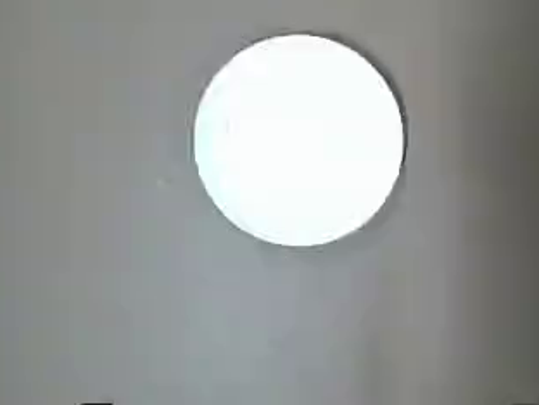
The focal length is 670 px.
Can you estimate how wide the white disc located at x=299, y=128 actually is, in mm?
Roughly 188 mm
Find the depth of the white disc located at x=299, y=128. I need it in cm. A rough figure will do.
Roughly 60 cm
